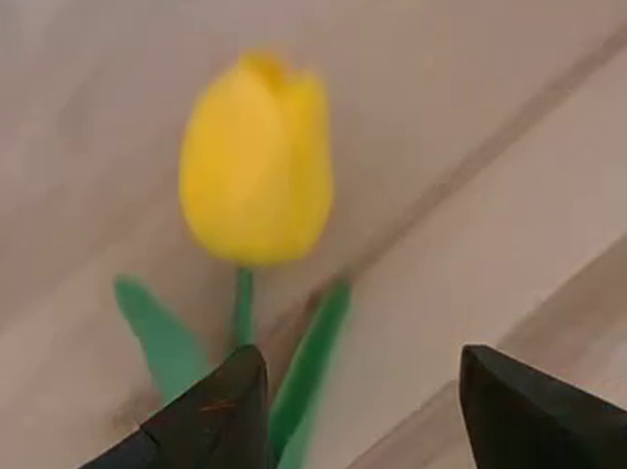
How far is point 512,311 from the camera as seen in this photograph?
0.180 m

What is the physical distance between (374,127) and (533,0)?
5.3 centimetres

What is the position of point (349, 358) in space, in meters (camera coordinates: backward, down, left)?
(-0.178, 0.036, -0.010)

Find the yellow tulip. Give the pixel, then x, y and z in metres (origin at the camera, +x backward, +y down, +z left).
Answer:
(258, 157), at (-0.130, -0.016, 0.012)

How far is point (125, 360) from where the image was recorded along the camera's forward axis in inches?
6.74

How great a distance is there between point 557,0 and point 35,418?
0.606 ft

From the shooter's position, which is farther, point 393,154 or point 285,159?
point 393,154

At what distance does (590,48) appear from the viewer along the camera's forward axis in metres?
0.169

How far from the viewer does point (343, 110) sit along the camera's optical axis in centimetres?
16.5

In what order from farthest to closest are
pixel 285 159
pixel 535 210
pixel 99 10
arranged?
pixel 535 210 → pixel 99 10 → pixel 285 159

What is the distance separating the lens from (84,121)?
0.523 feet

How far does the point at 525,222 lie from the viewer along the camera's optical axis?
176mm

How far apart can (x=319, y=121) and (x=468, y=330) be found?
0.268 ft

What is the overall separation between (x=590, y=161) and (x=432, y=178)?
45 millimetres

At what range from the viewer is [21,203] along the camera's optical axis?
16.1 centimetres

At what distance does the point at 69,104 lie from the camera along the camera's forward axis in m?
0.158

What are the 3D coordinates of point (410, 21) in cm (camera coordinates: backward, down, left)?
(-16.3, -5.5, -2.5)
